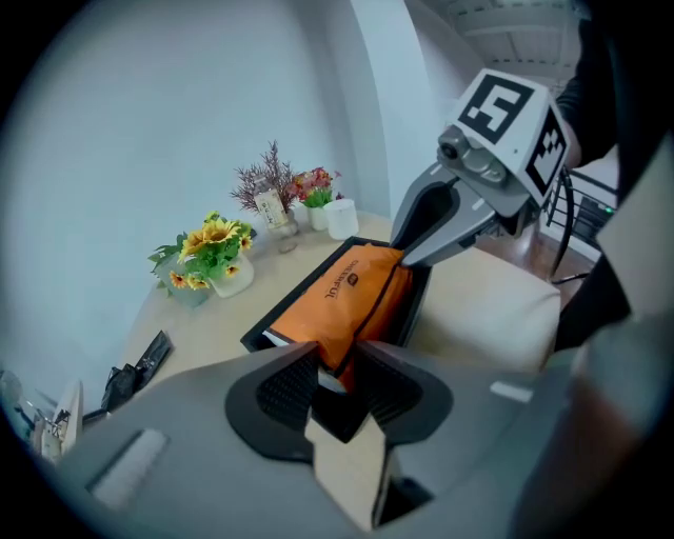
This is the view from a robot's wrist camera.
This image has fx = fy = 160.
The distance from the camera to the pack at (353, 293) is 126 millimetres.
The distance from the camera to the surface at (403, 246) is 180 millimetres.
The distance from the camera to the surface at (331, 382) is 99 millimetres.
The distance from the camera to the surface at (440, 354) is 168 millimetres.
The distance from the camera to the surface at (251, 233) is 613 millimetres.
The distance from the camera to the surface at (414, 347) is 184 millimetres.
